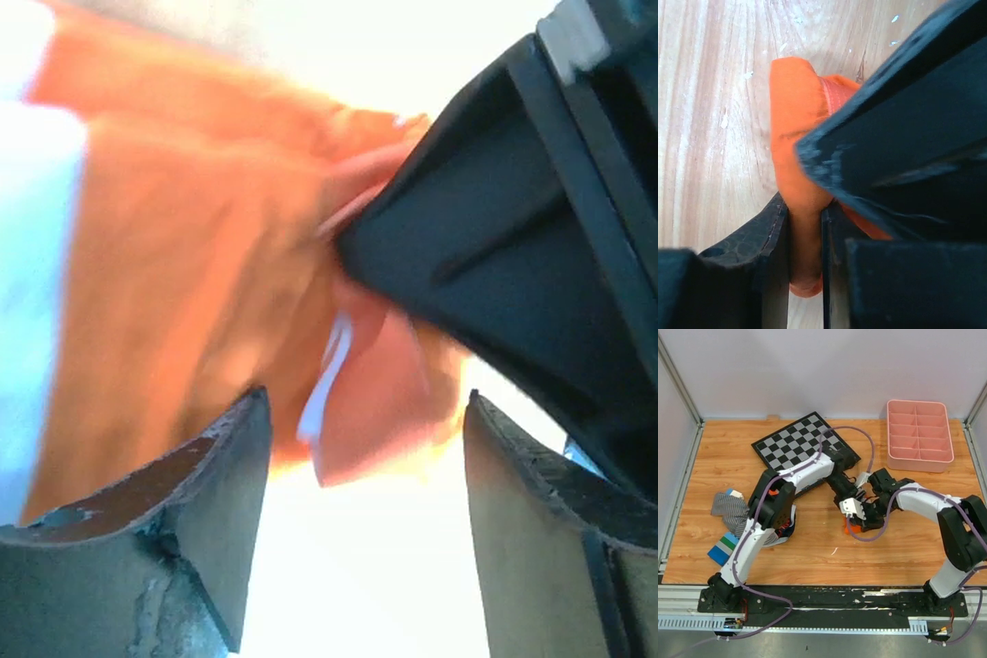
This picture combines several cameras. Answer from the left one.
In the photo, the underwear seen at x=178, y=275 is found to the left of the gripper.
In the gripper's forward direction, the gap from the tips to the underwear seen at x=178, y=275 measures 12 mm.
